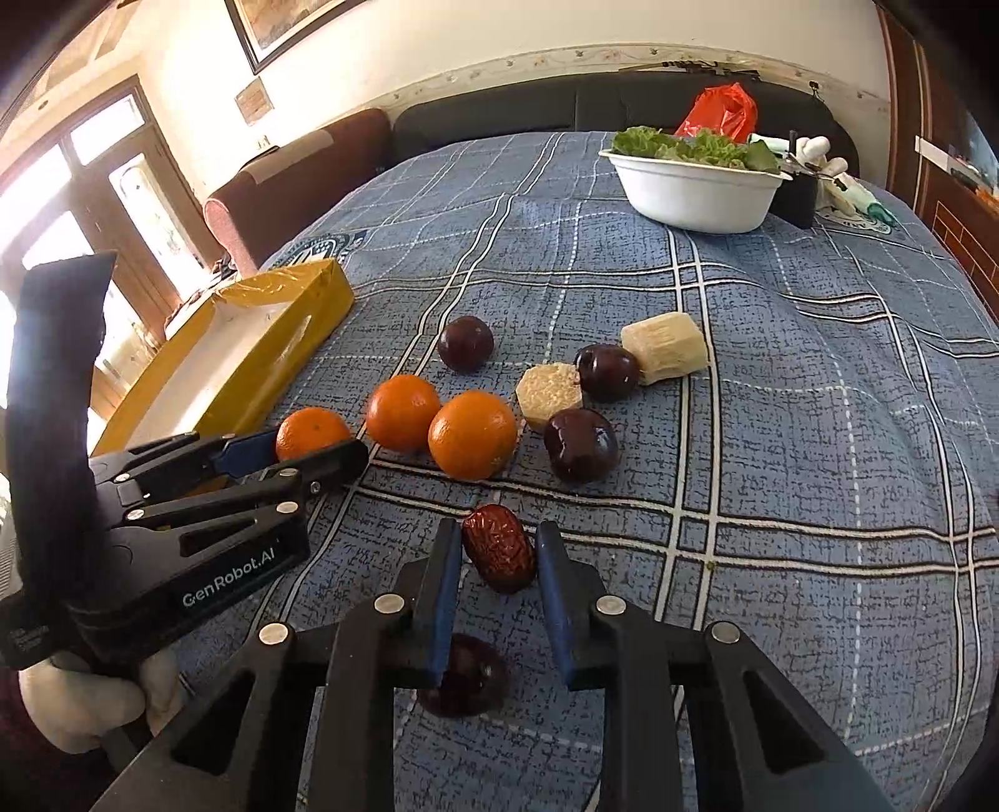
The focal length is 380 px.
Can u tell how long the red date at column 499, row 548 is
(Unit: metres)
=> 0.031 metres
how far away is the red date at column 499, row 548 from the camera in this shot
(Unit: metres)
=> 0.119 metres
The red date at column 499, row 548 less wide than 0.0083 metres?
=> no
